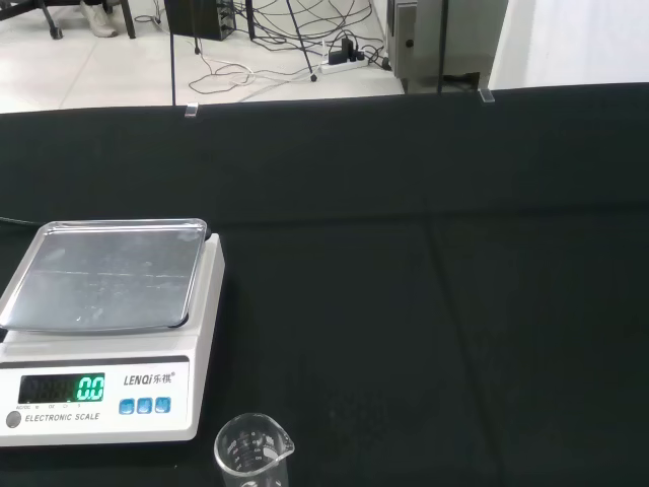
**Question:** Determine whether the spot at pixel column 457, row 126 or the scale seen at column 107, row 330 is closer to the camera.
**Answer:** the scale seen at column 107, row 330

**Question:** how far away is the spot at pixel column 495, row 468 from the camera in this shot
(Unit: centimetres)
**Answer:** Estimated at 54 centimetres.

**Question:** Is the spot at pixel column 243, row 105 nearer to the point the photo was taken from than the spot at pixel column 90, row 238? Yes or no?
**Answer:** no

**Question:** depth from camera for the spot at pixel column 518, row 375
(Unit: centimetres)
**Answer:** About 61 centimetres from the camera.

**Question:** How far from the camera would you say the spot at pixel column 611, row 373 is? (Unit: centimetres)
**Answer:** It's 61 centimetres away.

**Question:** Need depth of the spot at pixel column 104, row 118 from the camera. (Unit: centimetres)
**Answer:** 101 centimetres.

